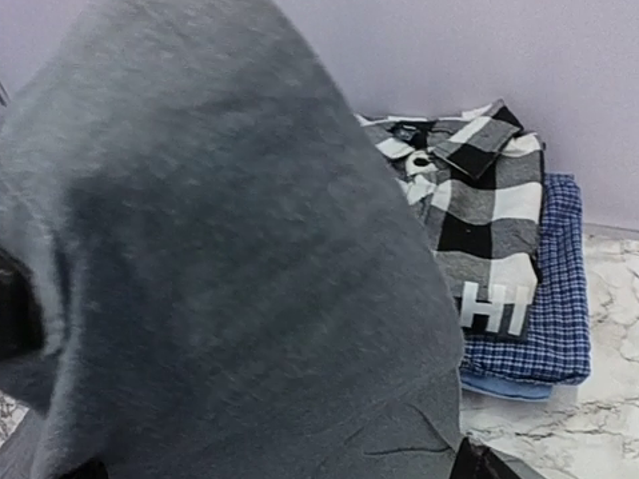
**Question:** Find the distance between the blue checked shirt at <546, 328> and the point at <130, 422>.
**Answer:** ~28.7 cm

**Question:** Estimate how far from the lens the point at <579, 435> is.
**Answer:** ~28.9 cm

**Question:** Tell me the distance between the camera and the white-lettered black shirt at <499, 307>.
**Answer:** ~27.3 cm

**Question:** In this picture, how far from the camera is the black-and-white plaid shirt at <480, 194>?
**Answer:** ~33.9 cm

